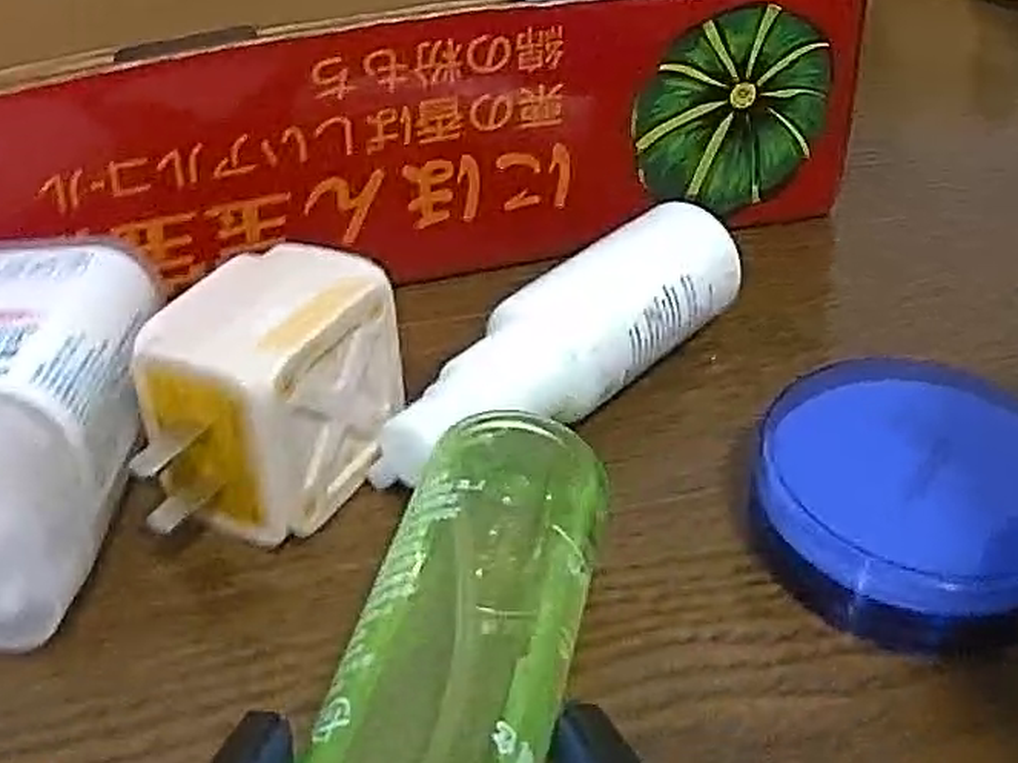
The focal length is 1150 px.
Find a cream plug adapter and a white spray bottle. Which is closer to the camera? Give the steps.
Cream plug adapter: pixel (266, 384), depth ~ 19.3 cm
White spray bottle: pixel (588, 338), depth ~ 22.5 cm
Depths: 19.3 < 22.5
Closer to the camera: cream plug adapter
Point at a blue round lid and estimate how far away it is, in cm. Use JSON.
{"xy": [926, 492], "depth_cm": 19.5}
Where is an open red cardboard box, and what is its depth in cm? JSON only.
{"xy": [204, 169], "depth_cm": 25.0}
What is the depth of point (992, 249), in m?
0.294
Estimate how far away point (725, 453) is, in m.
0.231
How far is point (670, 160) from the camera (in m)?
0.282
